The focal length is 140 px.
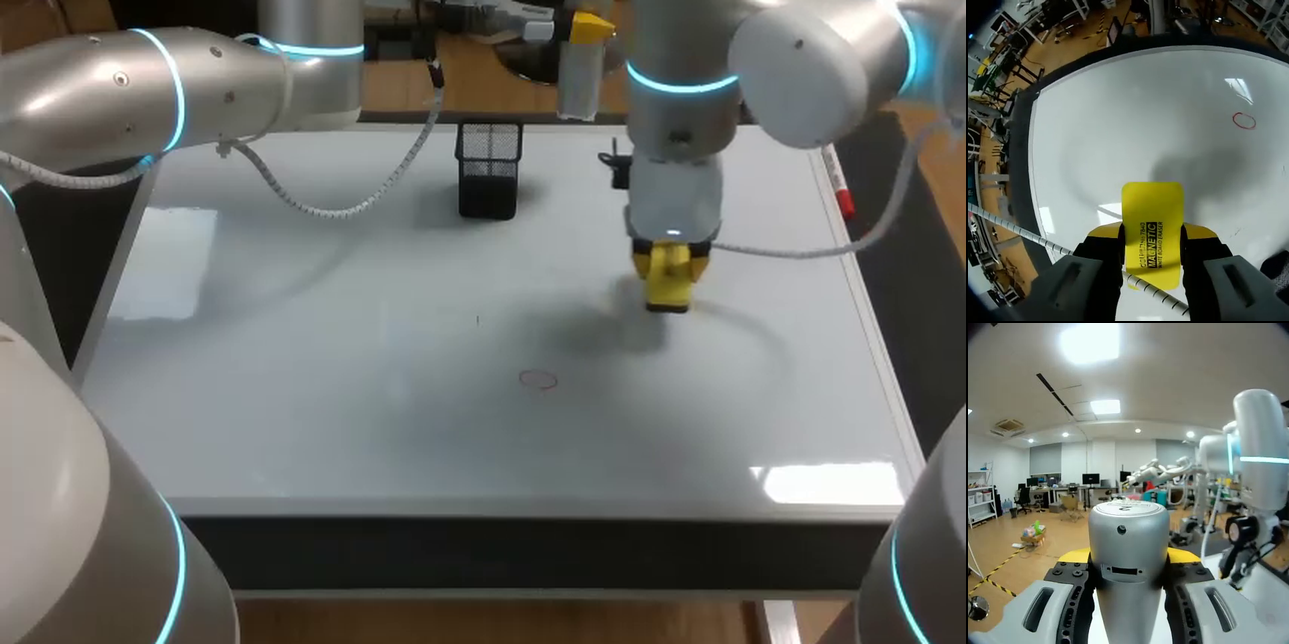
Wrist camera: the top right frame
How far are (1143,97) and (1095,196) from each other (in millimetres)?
153

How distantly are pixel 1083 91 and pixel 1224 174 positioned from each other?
24.9 cm

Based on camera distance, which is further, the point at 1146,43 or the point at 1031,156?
the point at 1031,156

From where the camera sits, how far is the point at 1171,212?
9.0 cm

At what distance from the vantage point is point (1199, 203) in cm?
15.3

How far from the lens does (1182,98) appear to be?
0.169 meters

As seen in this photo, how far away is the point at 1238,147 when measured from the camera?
14.4 centimetres

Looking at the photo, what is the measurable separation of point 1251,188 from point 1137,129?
17.8cm

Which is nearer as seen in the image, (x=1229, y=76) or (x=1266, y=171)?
(x=1266, y=171)

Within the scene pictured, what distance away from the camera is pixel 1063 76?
0.239m

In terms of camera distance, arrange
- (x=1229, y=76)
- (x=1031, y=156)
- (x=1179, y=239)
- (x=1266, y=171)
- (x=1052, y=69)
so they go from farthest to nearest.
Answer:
(x=1052, y=69), (x=1031, y=156), (x=1229, y=76), (x=1266, y=171), (x=1179, y=239)

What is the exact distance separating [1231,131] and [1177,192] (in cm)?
13.1

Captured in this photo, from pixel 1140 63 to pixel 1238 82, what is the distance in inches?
6.44

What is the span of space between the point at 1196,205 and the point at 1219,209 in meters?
0.033

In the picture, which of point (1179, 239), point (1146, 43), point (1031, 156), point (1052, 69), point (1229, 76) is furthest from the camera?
point (1052, 69)

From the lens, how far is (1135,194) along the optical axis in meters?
0.096

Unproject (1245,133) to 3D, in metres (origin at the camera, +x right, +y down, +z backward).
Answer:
(0.157, -0.039, -0.141)

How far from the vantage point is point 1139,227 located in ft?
0.299

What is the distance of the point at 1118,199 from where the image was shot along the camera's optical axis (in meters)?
0.181

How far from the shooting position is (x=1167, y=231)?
3.45 inches

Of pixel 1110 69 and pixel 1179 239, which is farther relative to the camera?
pixel 1110 69

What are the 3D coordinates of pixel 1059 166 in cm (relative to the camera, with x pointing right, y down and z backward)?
(-11.3, 1.0, -21.2)

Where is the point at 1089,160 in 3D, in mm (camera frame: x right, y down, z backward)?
(-55, -1, -197)
